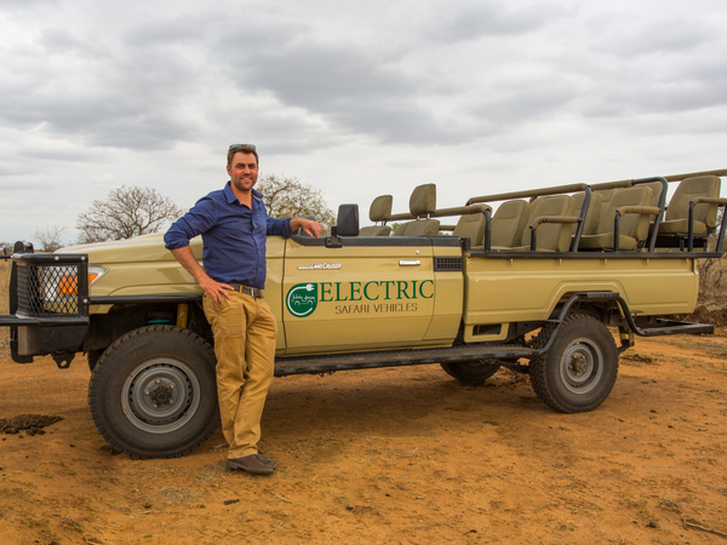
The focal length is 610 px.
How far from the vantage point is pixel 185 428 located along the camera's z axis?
4573 millimetres

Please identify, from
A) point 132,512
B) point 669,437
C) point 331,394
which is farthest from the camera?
point 331,394

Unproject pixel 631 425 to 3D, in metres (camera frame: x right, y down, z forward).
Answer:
(2.55, 1.46, 5.84)

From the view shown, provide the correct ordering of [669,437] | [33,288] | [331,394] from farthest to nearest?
[331,394], [669,437], [33,288]

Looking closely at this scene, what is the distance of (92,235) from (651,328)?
17.5 meters

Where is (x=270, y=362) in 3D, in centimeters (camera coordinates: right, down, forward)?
(-70, 68, 454)

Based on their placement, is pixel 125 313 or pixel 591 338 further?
pixel 591 338

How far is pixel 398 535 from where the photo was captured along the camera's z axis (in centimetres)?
347

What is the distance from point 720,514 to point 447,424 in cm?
235

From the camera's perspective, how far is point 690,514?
390cm

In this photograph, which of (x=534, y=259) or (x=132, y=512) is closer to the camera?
(x=132, y=512)

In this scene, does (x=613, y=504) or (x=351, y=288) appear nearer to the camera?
(x=613, y=504)

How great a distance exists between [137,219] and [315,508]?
59.2 feet

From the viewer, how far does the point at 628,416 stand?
6.19 meters

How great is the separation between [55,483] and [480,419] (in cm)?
376

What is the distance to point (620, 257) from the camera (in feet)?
20.8

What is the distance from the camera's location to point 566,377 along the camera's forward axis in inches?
246

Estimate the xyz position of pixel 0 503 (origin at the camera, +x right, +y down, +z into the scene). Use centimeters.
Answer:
(-205, 130, 337)

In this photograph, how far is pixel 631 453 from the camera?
5018 mm

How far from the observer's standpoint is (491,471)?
4.51 metres

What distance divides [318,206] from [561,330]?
14.2 meters

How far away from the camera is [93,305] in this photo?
4432 millimetres

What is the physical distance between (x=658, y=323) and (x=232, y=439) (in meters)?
5.09
